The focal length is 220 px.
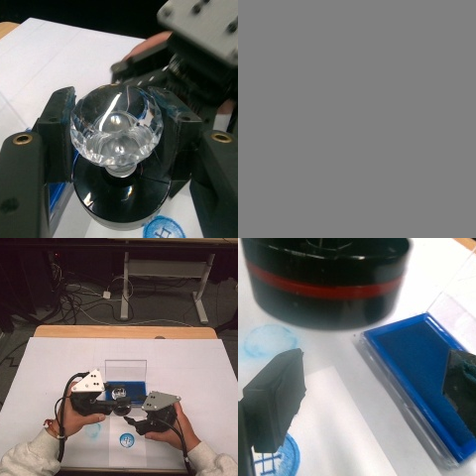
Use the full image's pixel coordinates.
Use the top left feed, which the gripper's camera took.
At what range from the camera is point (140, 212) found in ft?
0.316

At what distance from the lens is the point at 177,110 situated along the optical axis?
89 mm

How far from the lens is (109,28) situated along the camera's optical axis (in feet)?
2.522

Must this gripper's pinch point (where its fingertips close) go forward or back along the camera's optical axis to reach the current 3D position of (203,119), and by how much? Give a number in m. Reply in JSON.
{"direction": "forward", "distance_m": 0.053}

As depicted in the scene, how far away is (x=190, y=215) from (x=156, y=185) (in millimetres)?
164

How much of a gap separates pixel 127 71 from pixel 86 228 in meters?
0.161

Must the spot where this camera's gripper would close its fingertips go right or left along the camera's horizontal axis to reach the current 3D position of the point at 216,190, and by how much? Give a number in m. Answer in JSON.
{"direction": "right", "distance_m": 0.033}

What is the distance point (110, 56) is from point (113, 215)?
1.264 feet

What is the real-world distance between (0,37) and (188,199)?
1.739 feet

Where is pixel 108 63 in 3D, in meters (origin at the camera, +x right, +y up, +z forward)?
(-0.021, 0.108, 0.424)

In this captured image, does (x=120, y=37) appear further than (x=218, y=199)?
Yes

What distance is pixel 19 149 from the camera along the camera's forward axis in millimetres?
70

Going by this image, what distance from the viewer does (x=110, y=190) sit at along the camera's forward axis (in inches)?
3.96

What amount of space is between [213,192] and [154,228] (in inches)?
6.99

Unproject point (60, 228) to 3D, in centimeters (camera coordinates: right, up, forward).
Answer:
(-6.0, -11.2, 21.5)

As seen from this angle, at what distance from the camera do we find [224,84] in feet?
0.490

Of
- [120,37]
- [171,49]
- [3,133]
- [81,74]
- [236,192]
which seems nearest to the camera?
[236,192]

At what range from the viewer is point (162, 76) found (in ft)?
0.599

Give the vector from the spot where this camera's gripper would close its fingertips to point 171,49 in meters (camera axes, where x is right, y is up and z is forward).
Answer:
(0.037, 0.039, 0.031)

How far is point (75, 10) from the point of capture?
79.6 cm

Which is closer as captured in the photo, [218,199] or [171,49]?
[218,199]

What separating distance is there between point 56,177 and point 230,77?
0.412 feet

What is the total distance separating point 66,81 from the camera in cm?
37.7

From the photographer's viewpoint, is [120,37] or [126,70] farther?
[120,37]

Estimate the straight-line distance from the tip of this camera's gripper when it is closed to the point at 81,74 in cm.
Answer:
30.3

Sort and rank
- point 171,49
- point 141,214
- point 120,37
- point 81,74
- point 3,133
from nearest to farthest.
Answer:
point 141,214, point 171,49, point 3,133, point 81,74, point 120,37

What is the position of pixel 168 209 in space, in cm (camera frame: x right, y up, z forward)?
(5.3, -9.9, 23.9)
